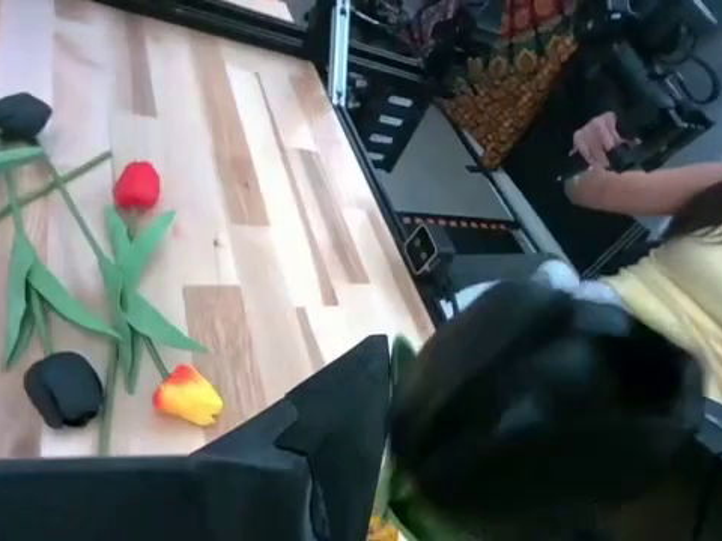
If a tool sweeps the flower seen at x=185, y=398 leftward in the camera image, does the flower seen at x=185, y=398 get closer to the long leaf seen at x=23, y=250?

yes

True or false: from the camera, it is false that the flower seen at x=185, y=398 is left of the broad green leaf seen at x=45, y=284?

true

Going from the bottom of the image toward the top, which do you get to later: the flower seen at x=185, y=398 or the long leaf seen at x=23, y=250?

the long leaf

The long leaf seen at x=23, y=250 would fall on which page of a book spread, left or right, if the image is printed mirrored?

right

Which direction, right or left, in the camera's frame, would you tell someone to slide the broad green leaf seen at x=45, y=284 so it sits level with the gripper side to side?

right

